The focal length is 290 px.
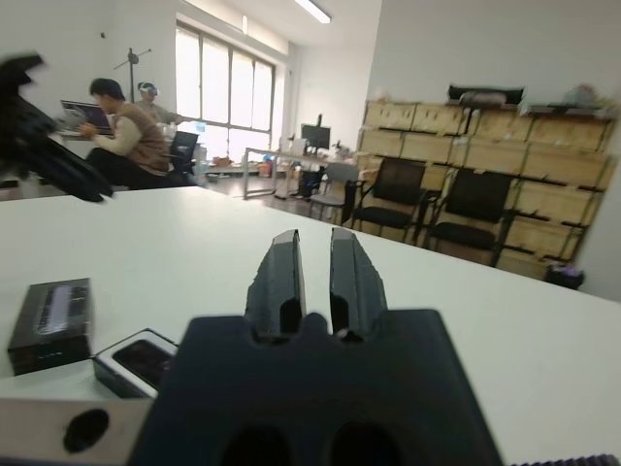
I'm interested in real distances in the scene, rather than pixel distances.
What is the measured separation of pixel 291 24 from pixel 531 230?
429.0 cm

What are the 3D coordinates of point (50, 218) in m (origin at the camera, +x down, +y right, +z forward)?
(-0.056, -0.501, 0.525)

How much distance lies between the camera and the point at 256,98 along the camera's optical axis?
15.516 ft

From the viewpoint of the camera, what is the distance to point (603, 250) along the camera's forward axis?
78.96 inches

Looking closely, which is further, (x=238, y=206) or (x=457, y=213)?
(x=457, y=213)

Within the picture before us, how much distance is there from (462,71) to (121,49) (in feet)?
11.63

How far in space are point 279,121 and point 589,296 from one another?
5.20 m

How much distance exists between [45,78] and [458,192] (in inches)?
153.67

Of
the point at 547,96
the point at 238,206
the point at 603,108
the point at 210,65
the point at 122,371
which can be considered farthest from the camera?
the point at 210,65

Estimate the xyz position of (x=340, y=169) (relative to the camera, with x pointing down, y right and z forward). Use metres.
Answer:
(-0.751, 0.182, 2.714)

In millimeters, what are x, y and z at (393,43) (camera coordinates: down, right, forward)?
(-2222, 784, 3094)

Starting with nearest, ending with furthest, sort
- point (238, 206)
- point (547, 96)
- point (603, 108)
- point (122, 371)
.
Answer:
1. point (122, 371)
2. point (238, 206)
3. point (603, 108)
4. point (547, 96)

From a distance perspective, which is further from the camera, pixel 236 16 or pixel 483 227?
pixel 236 16

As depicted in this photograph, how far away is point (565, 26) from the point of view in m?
2.35

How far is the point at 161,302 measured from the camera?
337 millimetres

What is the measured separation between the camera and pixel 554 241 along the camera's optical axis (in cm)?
227.7

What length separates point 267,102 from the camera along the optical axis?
4891mm

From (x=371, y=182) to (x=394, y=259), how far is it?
7.858 feet

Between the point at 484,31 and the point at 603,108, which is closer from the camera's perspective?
the point at 603,108

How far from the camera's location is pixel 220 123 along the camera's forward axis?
4.35 metres

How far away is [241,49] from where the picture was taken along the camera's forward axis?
4267mm

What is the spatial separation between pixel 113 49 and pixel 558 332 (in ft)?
13.84

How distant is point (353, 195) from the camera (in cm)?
257.0
